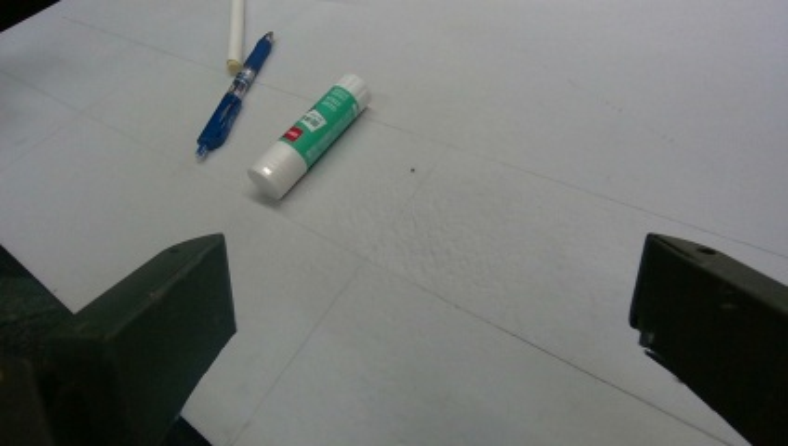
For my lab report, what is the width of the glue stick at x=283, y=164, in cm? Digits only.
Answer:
2.3
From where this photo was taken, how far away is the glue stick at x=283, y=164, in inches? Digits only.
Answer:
9.4
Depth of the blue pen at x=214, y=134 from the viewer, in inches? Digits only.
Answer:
11.2
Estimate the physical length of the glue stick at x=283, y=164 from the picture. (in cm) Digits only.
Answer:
9.7
